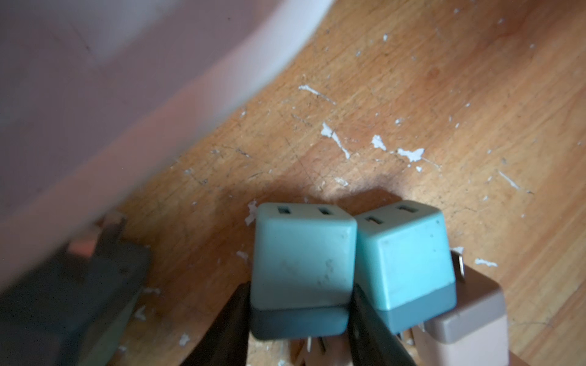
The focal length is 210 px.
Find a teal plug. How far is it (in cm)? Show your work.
Pixel: (302, 285)
Opposite edges: (252, 269), (353, 275)
Size in pixels = sqrt((353 - 252)**2 + (275 - 269)**2) = 101 px
True size ~ 3.9 cm
Depth = focal length * true size / size in pixels = 210 * 3.9 / 101 = 8.1 cm
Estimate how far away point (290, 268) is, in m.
0.08
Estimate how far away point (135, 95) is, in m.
0.08
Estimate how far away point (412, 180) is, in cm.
11.3
